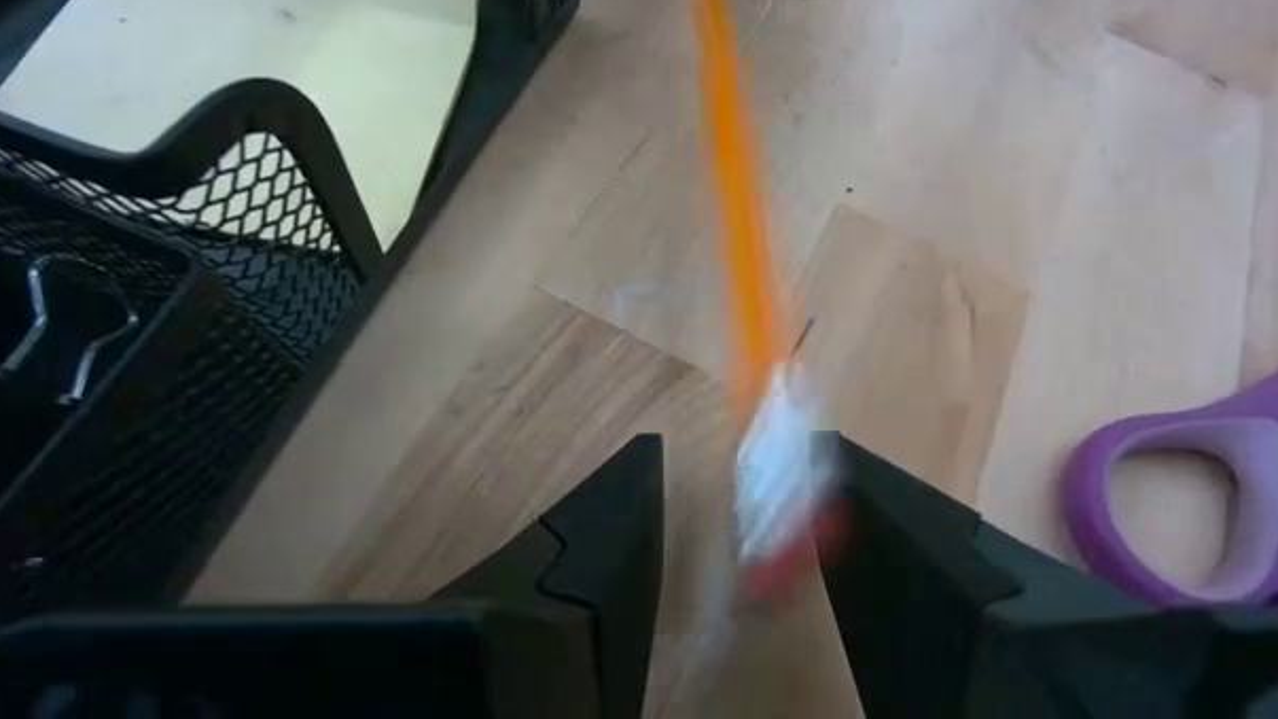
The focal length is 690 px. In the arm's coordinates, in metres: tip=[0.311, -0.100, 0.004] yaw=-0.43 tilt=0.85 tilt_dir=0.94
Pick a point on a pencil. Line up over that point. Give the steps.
Pencil: at (738, 234)
Spot straight below the gripper: (730, 471)
Gap right in the picture ≈ 0.003 m
Gap up in the picture ≈ 0.048 m
Picture right, in the arm's axes = (cos(yaw), sin(yaw)) = (cos(-0.43), sin(-0.43)) = (0.909, -0.417)
Picture up, in the arm's axes = (-sin(yaw), cos(yaw)) = (0.417, 0.909)
Move = gap right × picture right + gap up × picture up = 0.003 × (0.909, -0.417) + 0.048 × (0.417, 0.909) = (0.023, 0.042) m
Goal = tip + move = (0.311, -0.100) + (0.023, 0.042) = (0.334, -0.058) m
Length of the move = √(0.023² + 0.042²) = 0.048 m
Lined up before moving (within 0.02 m)? 0.048 ≥ 0.02, so no
